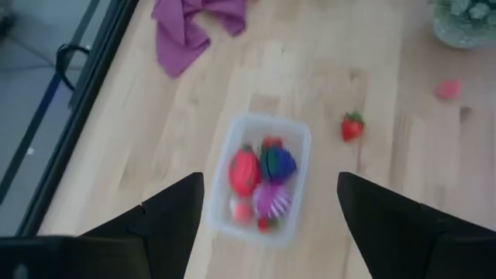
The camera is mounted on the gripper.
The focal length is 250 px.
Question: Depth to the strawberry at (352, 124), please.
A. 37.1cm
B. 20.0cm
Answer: A

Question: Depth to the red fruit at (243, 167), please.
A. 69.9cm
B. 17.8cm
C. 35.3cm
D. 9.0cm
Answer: C

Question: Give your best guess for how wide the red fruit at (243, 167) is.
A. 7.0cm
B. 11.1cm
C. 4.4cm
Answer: C

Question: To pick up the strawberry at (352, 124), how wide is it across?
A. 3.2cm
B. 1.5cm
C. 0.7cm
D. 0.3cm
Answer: A

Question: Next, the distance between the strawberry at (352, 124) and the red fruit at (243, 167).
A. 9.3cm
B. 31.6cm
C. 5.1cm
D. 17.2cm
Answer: D

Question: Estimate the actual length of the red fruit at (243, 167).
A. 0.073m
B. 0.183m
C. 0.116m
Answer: A

